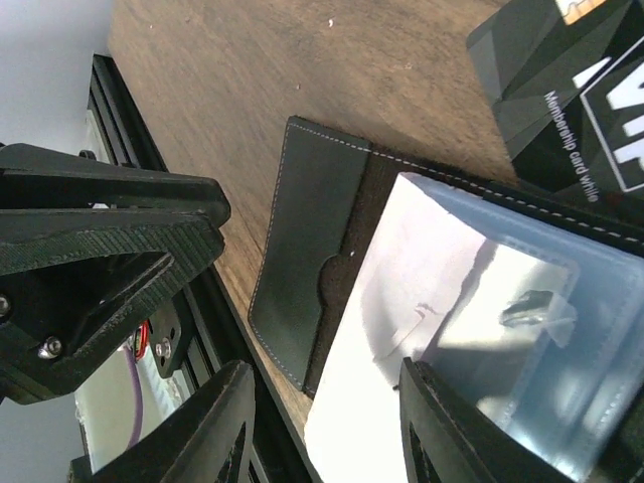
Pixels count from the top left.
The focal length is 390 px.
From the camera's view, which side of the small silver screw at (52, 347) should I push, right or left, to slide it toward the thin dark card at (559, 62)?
Left.

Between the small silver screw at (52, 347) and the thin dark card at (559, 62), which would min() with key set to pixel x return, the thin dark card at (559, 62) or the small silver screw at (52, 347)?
The small silver screw.

